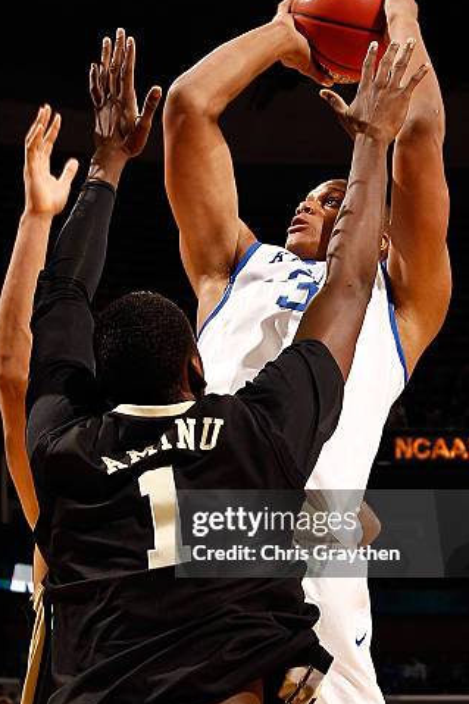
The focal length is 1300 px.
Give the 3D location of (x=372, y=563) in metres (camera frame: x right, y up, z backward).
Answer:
(1.35, -2.07, -12.67)

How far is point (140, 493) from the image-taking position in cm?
203

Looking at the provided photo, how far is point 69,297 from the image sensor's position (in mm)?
2380

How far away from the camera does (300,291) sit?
3.42m

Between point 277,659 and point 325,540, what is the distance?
1129mm

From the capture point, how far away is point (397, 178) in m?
3.48

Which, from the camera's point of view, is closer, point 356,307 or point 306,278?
point 356,307

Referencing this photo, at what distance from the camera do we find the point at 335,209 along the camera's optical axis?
12.1ft

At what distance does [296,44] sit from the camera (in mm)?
3722

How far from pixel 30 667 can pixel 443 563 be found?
44.7ft

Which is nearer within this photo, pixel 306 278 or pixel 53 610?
pixel 53 610

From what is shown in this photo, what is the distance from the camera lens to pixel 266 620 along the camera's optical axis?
6.57 feet

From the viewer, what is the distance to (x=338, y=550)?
10.2 feet

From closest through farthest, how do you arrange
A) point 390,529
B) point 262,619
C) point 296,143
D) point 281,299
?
1. point 262,619
2. point 281,299
3. point 390,529
4. point 296,143

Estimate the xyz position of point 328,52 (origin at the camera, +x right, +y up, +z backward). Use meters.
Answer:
(0.27, 0.86, -3.74)

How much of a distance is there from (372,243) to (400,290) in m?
1.22

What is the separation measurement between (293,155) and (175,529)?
18.4m

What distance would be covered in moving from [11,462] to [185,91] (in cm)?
116

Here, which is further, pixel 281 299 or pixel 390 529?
pixel 390 529

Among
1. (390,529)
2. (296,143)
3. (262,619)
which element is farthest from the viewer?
(296,143)

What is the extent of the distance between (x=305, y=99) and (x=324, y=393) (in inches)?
741

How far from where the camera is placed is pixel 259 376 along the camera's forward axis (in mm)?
2126

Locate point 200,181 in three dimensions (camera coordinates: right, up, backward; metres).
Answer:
(-0.09, 0.46, -3.49)
